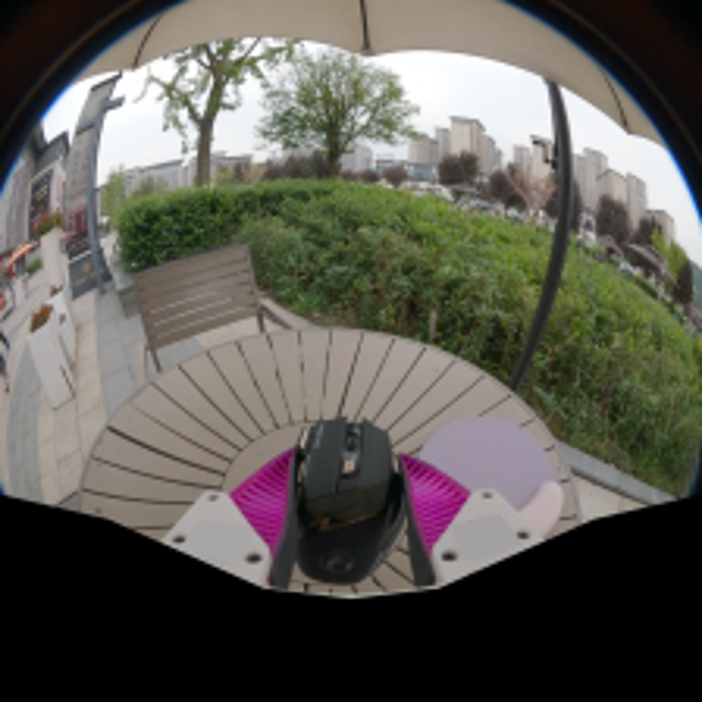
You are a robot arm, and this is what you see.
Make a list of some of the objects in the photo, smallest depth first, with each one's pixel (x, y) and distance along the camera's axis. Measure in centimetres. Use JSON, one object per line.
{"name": "purple mouse pad", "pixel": [477, 452], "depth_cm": 36.0}
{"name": "brown slatted chair", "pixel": [199, 293], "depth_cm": 89.6}

